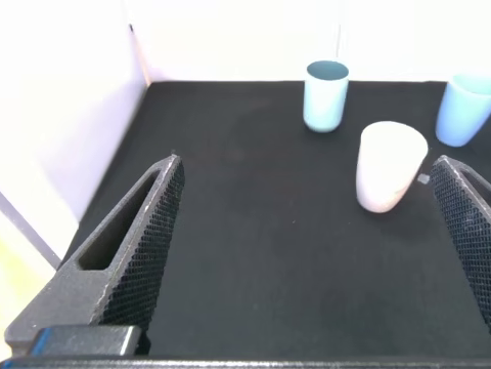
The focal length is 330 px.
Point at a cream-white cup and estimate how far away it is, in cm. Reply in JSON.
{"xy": [389, 165], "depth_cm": 37.4}
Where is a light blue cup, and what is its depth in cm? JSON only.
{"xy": [467, 109], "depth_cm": 47.7}
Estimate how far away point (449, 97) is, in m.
0.495
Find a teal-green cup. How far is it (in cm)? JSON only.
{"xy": [325, 96], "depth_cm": 51.4}
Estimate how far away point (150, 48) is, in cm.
65.4
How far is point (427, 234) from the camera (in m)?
0.420
